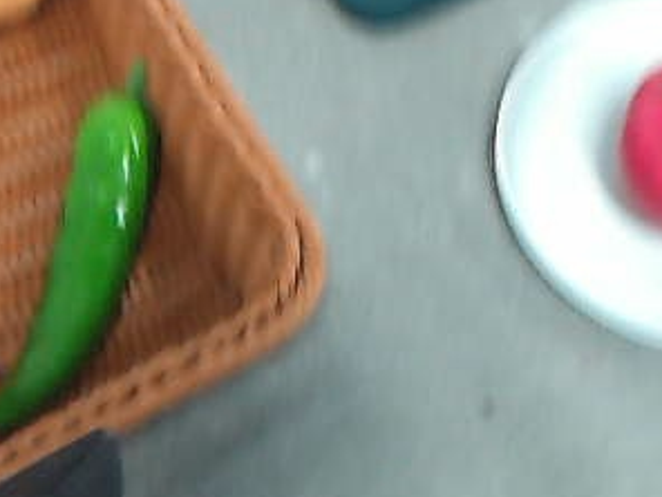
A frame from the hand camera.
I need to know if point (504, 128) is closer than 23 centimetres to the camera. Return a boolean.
false

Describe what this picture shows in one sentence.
A glossy green chili pepper lies in a brown woven basket on a grey surface, with a white plate holding a pinkish-red object off to the right.

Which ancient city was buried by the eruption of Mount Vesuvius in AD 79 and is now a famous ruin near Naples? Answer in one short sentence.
The city was Pompeii.

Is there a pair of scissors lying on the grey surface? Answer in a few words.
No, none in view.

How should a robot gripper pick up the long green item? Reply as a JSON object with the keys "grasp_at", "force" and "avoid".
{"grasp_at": "across the middle of the body", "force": "gentle", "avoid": "pulling on the thin stem or hitting the basket wall"}

